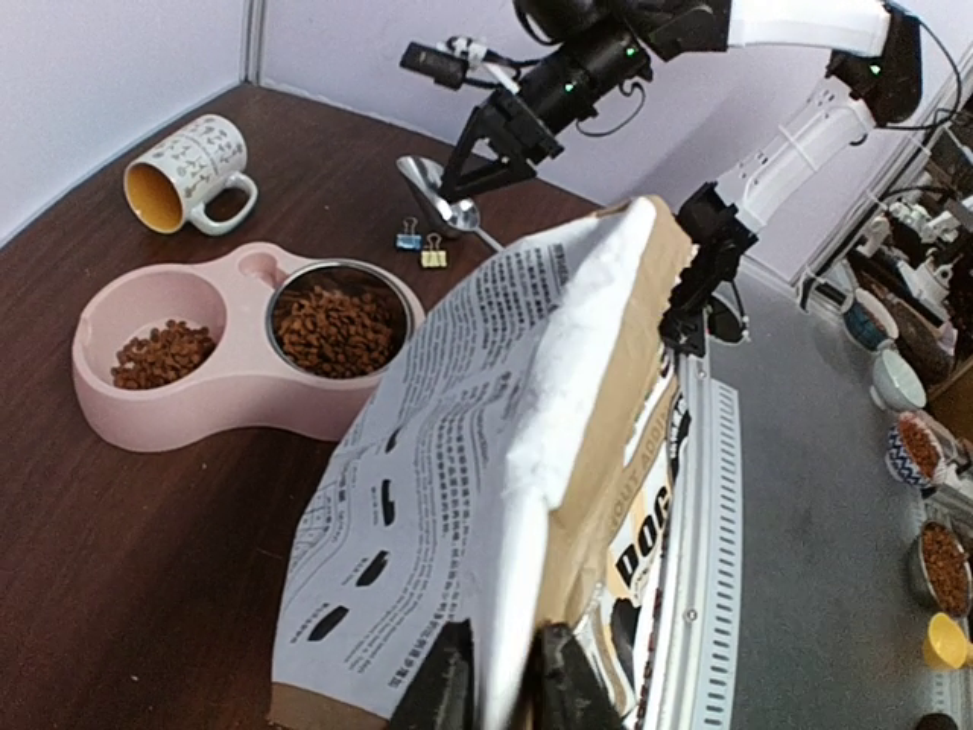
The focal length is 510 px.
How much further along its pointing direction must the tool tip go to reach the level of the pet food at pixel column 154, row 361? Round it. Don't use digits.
Ten inches.

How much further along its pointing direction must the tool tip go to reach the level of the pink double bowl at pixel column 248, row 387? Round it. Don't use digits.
Nine inches.

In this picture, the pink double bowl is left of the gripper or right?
Left.

